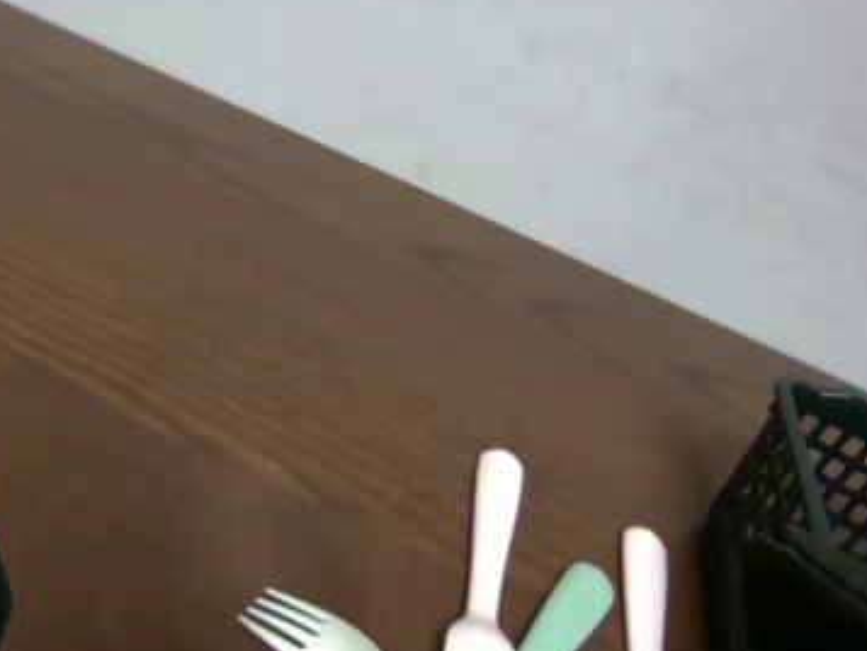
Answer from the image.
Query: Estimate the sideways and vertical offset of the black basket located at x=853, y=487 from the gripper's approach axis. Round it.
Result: Right: 24cm, down: 19cm.
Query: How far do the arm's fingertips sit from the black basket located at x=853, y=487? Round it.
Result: Roughly 39cm.
